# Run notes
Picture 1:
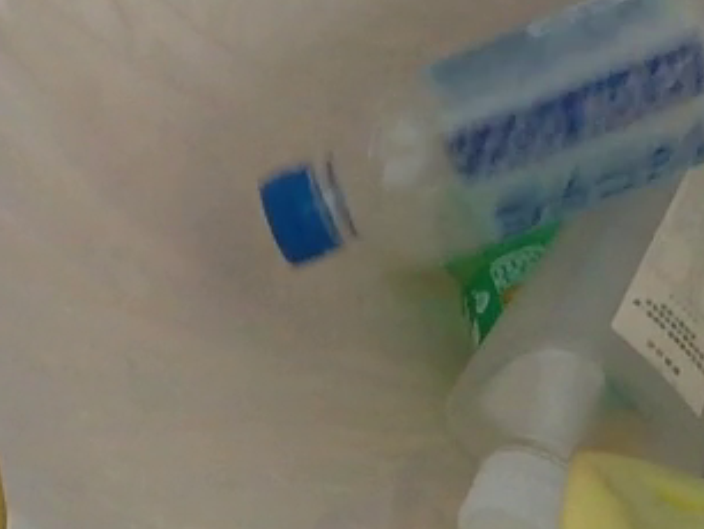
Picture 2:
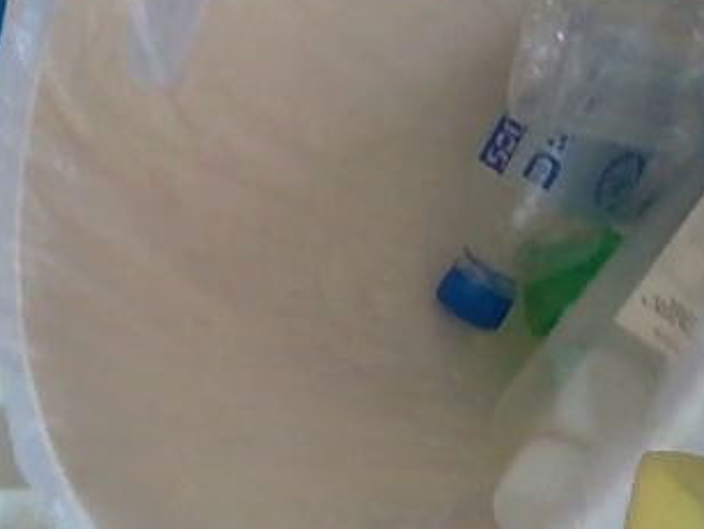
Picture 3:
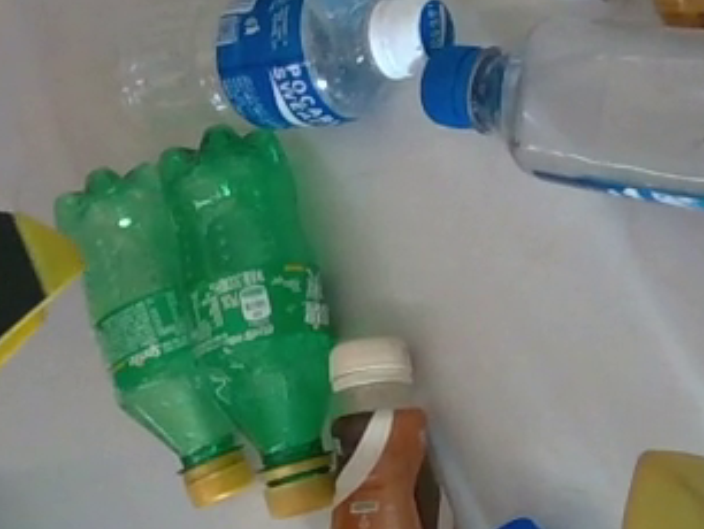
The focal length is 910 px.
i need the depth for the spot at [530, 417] 346 mm, roughly.
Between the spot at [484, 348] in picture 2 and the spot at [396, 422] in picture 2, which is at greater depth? The farther one is the spot at [484, 348] in picture 2.
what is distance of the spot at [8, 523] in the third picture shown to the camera 548 mm or so.
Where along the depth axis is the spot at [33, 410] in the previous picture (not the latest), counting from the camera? Around 264 mm.
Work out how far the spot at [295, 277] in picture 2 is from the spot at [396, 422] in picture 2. That's roughly 69 mm.
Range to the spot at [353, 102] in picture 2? It's 379 mm away.
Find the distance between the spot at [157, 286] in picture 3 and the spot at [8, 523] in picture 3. The distance is about 241 mm.
